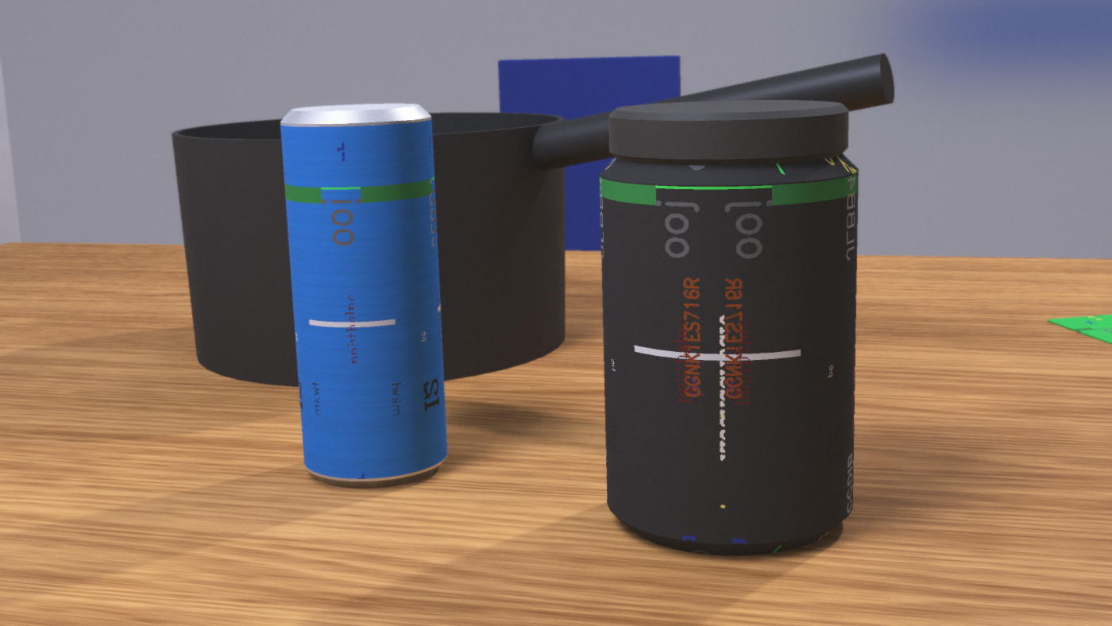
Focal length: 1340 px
Query: What's the can's width (mm)?
Result: 51mm
Query: how long is the can actually, not in the image
In mm, please.
Result: 134mm
Query: Between the can and the jar, which is further from where the shot was taken?
Result: The can
